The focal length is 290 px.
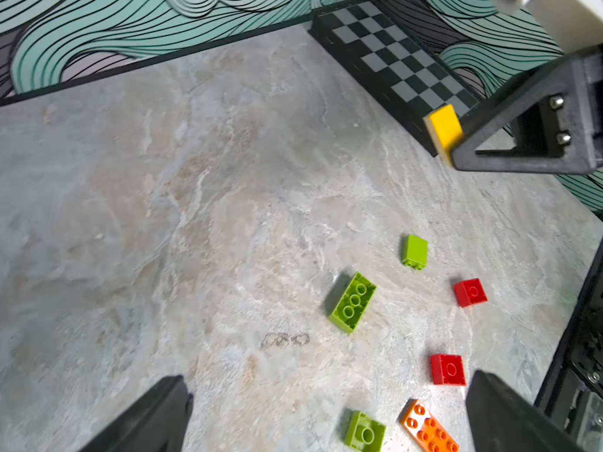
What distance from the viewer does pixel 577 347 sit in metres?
0.402

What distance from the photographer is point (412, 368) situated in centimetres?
35.6

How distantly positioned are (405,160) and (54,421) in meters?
0.532

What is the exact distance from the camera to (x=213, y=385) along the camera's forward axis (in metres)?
0.313

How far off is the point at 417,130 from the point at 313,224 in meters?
0.275

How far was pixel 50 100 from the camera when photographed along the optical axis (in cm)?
41.6

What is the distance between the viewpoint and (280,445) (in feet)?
0.988

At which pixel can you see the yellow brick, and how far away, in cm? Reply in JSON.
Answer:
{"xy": [442, 134], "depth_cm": 21.4}

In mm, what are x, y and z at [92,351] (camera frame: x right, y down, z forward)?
(-201, 114, 308)

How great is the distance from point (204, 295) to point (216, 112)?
10.46 inches

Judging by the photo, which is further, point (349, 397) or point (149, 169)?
point (149, 169)

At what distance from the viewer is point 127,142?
0.413 meters

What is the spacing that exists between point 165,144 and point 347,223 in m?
0.273

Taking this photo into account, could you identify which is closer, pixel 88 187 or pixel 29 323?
pixel 29 323

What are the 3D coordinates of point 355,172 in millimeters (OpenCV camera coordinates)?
(89, -81, 469)

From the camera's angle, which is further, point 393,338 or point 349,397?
point 393,338

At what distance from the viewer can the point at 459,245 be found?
45.0cm

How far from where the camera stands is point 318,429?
312 mm
